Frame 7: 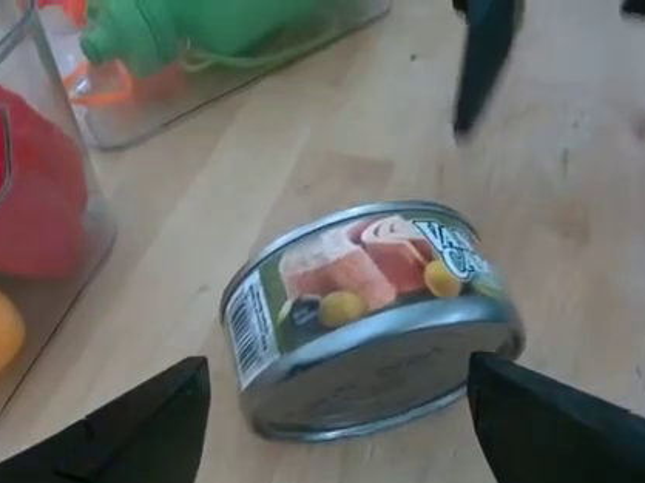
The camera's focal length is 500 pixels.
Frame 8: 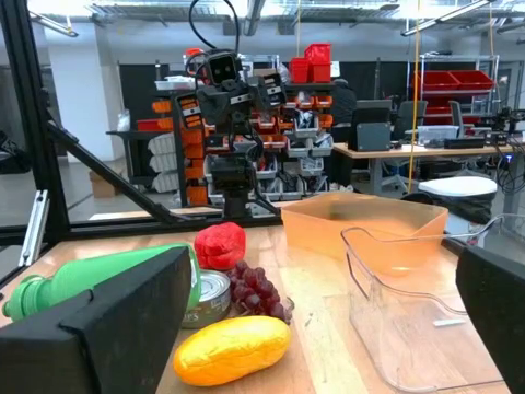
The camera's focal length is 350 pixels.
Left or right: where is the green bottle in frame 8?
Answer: left
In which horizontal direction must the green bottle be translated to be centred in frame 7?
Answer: right
